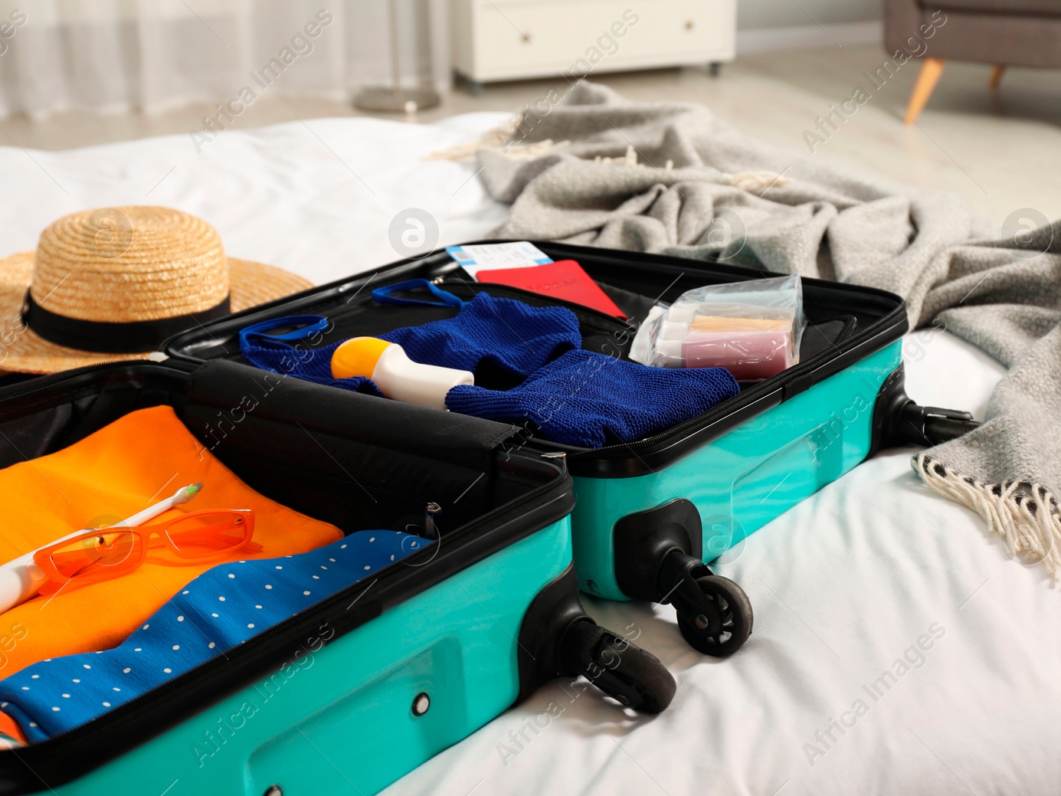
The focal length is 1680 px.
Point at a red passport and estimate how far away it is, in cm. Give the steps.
Position in the image: (557, 284)
Opposite edges: (479, 272), (626, 315)
Size in the image = sqrt((626 - 479)**2 + (315 - 272)**2) = 153 px
Actual size ~ 12.8 cm
Distance = focal length * actual size / size in the image = 1680 * 12.8 / 153 = 140.5 cm
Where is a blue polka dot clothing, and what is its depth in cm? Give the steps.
Position in the image: (191, 630)
Opposite edges: (10, 714), (430, 542)
Size in the image = sqrt((430 - 10)**2 + (714 - 542)**2) = 454 px
Actual size ~ 25.5 cm
Distance = focal length * actual size / size in the image = 1680 * 25.5 / 454 = 94.4 cm
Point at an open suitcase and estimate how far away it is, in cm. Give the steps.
Position in the image: (694, 456)
Opposite edges: (173, 340), (970, 426)
Size in the image = sqrt((970 - 173)**2 + (426 - 340)**2) = 802 px
Actual size ~ 54.8 cm
Distance = focal length * actual size / size in the image = 1680 * 54.8 / 802 = 114.8 cm
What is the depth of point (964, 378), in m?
1.394
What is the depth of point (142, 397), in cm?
117.5
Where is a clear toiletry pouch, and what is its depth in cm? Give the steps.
Position in the image: (727, 328)
Opposite edges: (632, 342), (804, 318)
Size in the image = sqrt((804 - 632)**2 + (342 - 318)**2) = 174 px
Actual size ~ 12.6 cm
Distance = focal length * actual size / size in the image = 1680 * 12.6 / 174 = 121.7 cm
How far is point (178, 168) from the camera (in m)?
1.832
